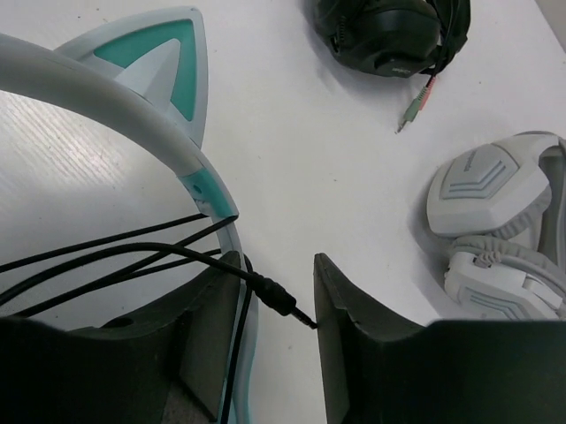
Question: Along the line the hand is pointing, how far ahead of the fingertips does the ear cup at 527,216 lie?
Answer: Around 96 mm to go.

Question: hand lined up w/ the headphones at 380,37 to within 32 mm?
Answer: no

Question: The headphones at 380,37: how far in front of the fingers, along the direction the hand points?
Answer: Approx. 195 mm.

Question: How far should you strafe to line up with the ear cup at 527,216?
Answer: That's 199 mm right.

